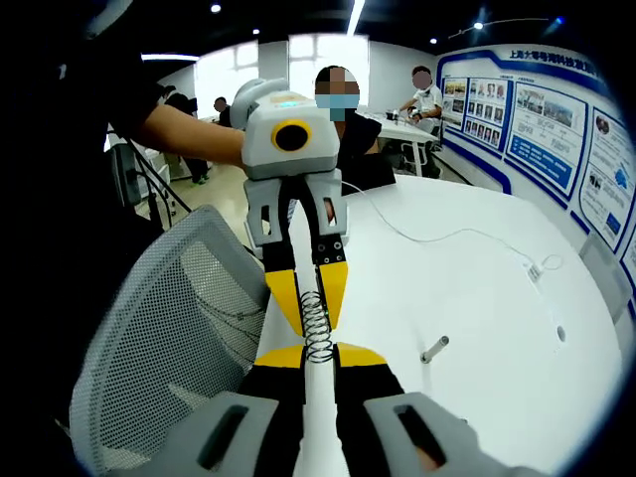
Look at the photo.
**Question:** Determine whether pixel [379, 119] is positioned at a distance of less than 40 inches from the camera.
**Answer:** no

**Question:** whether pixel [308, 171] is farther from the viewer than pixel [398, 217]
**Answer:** no

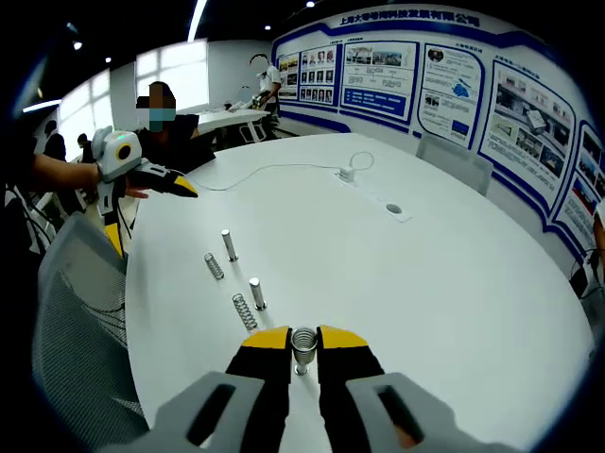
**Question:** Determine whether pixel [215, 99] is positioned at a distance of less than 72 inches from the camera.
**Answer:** no

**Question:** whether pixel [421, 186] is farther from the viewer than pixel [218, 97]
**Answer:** no

